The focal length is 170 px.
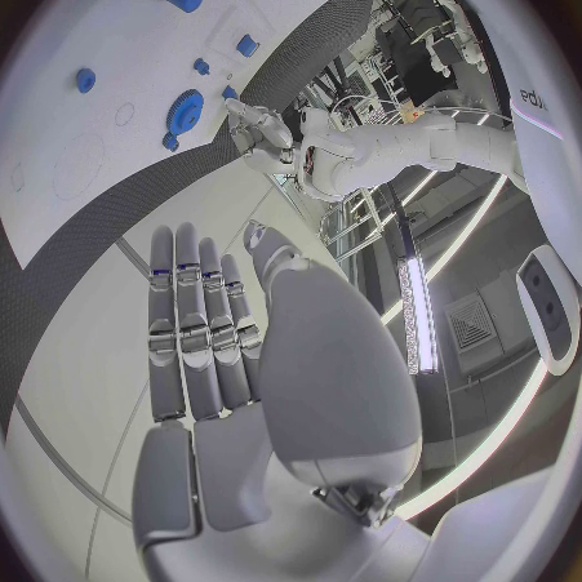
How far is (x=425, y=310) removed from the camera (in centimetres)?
54.1

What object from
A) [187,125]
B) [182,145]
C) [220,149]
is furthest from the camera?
[220,149]

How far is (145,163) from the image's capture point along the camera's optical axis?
0.184 meters

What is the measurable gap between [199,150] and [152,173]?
13.4 centimetres

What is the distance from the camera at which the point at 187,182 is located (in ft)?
1.296

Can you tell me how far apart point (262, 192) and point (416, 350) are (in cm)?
138.7

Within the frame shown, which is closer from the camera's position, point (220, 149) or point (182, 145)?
point (182, 145)

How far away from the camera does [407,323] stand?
0.583 metres

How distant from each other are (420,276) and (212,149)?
78.4cm

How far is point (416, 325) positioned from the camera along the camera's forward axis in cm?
55.2

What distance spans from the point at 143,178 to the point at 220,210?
1.056 metres

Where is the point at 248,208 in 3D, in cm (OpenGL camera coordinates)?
(-34.3, 54.1, -134.1)

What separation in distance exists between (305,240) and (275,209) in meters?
0.322

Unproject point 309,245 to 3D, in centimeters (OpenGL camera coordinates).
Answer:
(14.6, 29.1, -139.0)

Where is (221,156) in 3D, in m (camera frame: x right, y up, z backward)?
(-0.216, 0.341, -0.465)

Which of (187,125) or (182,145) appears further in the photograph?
(182,145)

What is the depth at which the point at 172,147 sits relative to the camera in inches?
7.67

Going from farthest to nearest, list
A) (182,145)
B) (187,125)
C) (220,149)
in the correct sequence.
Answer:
1. (220,149)
2. (182,145)
3. (187,125)

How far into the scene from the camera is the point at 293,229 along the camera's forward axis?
4.546ft

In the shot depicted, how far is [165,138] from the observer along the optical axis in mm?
183

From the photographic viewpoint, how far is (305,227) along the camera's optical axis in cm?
137.1

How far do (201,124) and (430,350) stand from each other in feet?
2.614
